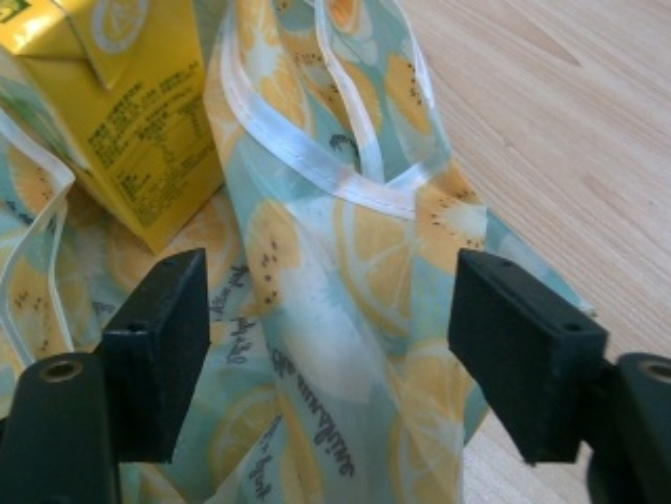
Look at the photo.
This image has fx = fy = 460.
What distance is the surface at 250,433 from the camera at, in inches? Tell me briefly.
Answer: Relative to the camera, the surface at 250,433 sits at a depth of 5.5 inches.
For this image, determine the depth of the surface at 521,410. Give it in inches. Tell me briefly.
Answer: From where the picture was taken, the surface at 521,410 is about 3.1 inches away.
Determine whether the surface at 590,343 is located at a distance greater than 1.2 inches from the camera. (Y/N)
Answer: Y
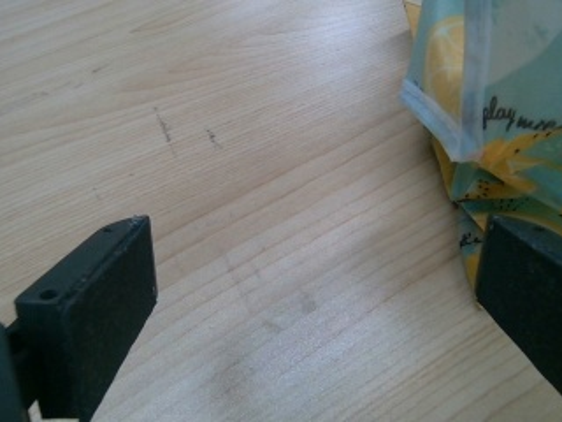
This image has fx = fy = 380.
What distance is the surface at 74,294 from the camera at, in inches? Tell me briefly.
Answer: Relative to the camera, the surface at 74,294 sits at a depth of 2.5 inches.
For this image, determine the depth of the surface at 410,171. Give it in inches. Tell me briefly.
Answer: From where the picture was taken, the surface at 410,171 is about 7.0 inches away.
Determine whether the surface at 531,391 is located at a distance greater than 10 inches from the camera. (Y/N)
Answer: N
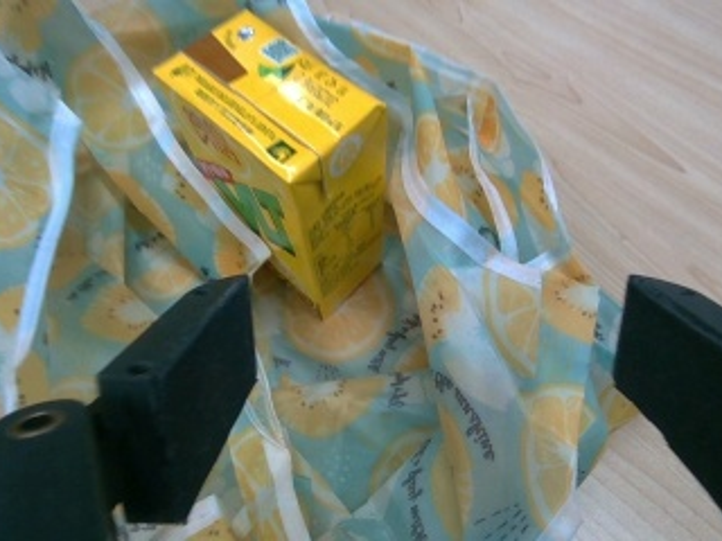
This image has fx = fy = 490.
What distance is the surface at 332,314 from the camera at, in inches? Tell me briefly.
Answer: Relative to the camera, the surface at 332,314 sits at a depth of 8.9 inches.
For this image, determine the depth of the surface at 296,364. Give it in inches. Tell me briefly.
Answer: From where the picture was taken, the surface at 296,364 is about 8.5 inches away.
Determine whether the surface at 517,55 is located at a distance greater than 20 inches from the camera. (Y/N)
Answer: N
